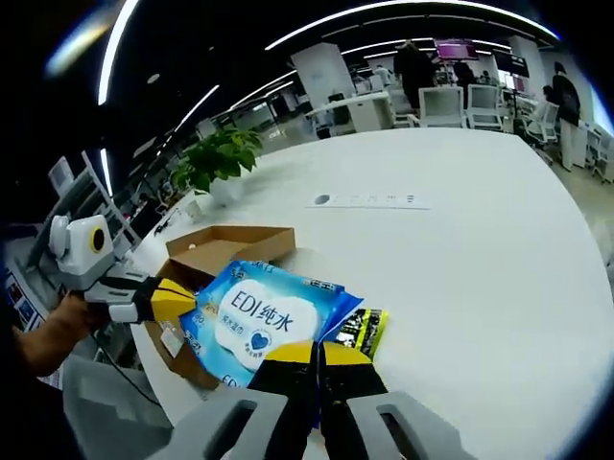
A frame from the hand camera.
[request] Guess how far the potted plant at (215, 158) is from the lens.
A: 11 in
B: 5 in
C: 23 in
[reply] C: 23 in
[request] Looking at this photo, what's the depth of the green-and-black packet at (363, 329)?
A: 5 in
B: 2 in
C: 9 in
D: 1 in
[reply] C: 9 in
[request] how far the table at (460, 240) from the green-and-black packet at (363, 329)
A: 14 in
B: 8 in
[reply] B: 8 in
[request] Where along the depth axis is the table at (460, 240), counting from the camera?
A: 5 in
B: 22 in
C: 10 in
[reply] C: 10 in
[request] Checking: how far is point (225, 310) from my camera right now?
A: 4 in
B: 7 in
[reply] B: 7 in
